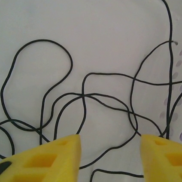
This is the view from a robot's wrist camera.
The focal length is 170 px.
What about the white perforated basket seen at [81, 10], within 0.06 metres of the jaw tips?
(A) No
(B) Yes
A
